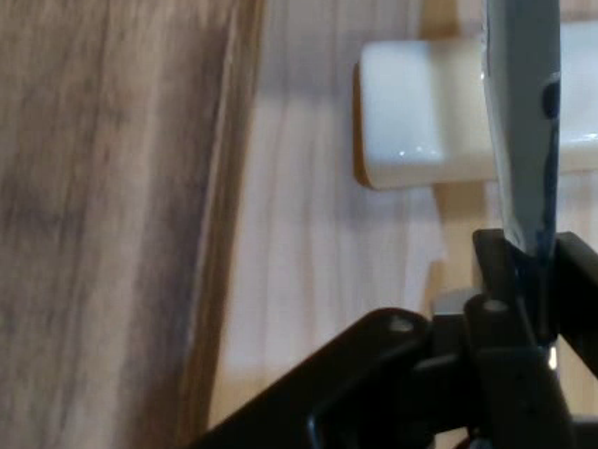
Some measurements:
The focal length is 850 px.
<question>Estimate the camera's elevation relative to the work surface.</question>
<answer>25.2 cm.</answer>
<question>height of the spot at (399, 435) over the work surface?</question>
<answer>11.4 cm.</answer>
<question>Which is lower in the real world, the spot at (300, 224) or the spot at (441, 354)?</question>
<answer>The spot at (300, 224).</answer>
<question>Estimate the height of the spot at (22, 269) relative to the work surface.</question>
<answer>11.1 cm.</answer>
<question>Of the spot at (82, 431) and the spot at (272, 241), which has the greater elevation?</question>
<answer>The spot at (82, 431).</answer>
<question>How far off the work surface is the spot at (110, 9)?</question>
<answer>11.0 cm.</answer>
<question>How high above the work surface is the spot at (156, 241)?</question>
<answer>11.0 cm.</answer>
